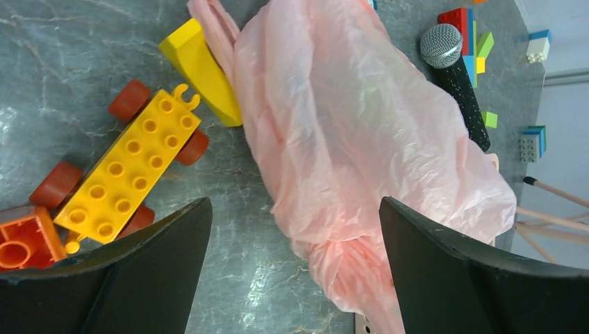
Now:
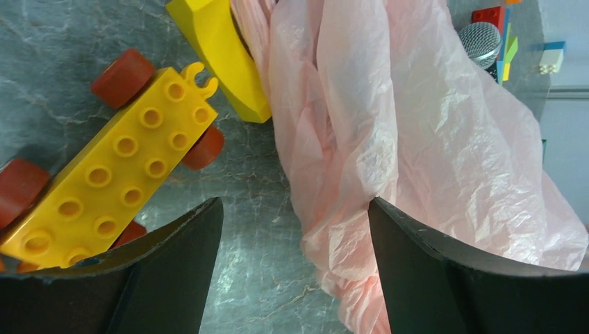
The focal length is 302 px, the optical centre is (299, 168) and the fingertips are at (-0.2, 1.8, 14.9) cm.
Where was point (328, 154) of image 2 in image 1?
[281, 143]
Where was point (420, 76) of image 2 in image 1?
[341, 78]
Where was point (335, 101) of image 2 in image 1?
[271, 103]
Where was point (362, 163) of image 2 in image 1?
[292, 145]
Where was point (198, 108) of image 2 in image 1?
[184, 117]
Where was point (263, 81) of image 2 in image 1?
[235, 93]
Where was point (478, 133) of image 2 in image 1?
[387, 115]
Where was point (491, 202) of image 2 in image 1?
[405, 166]
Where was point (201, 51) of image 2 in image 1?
[186, 75]
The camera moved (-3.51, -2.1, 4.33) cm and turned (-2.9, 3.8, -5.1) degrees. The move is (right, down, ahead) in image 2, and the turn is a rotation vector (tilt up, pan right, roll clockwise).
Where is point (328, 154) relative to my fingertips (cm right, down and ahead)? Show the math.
Match in image 1: (281, 143)
Lens distortion: small
Without the rotation = (281, 143) rotated by (2.9, -3.8, 5.1) degrees = (264, 125)
Disparity in x = 264 - 328 = -64 px
Pixels from centre = 264 - 299 = -35 px
Depth = (focal length × move right - pixels from centre × move ahead) / disparity = (302 × (-3.51) - (-35) × 4.33) / (-64) = (-1060.02 - (-151.55)) / (-64) = -908.47 / (-64) = 14.2 cm
Right of the camera = (x - centre x) × depth / focal length = (328 - 299) × 14.2 / 302 = 1.4 cm
Down from the camera = (y - centre y) × depth / focal length = (154 - 168) × 14.2 / 302 = -0.7 cm
From the fingertips = (right, down, depth) - fingertips = (1.4, -0.7, 14.2) - (-0.2, 1.8, 14.9) = (1.6, -2.5, -0.7) cm
Would the fingertips close on that exact spot? no
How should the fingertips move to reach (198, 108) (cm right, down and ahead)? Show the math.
Match in image 1: (184, 117)
Lens distortion: small
Without the rotation = (184, 117) rotated by (2.9, -3.8, 5.1) degrees = (165, 88)
Disparity in x = 165 - 198 = -33 px
Pixels from centre = 165 - 299 = -134 px
Depth = (focal length × move right - pixels from centre × move ahead) / disparity = (302 × (-3.51) - (-134) × 4.33) / (-33) = (-1060.02 - (-580.22)) / (-33) = -479.8 / (-33) = 14.5 cm
Right of the camera = (x - centre x) × depth / focal length = (198 - 299) × 14.5 / 302 = -4.8 cm
Down from the camera = (y - centre y) × depth / focal length = (108 - 168) × 14.5 / 302 = -2.9 cm
From the fingertips = (right, down, depth) - fingertips = (-4.8, -2.9, 14.5) - (-0.2, 1.8, 14.9) = (-4.6, -4.7, -0.4) cm
Would the fingertips close on that exact spot? no
